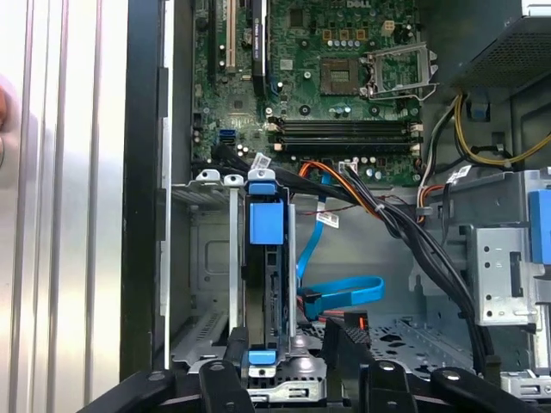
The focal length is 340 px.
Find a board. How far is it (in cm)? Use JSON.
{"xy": [316, 33], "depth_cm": 37.3}
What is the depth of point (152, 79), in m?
0.205
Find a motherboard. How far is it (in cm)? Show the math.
Position in the image: (301, 81)
Edges: (194, 88), (425, 93)
Apparent span = sqrt((425 - 194)**2 + (93 - 88)**2) = 231 px
Physical span ~ 24.4 cm
Depth = focal length * physical span / apparent span = 340 * 24.4 / 231 = 35.9 cm
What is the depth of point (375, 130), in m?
0.359
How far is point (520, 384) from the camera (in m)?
0.203
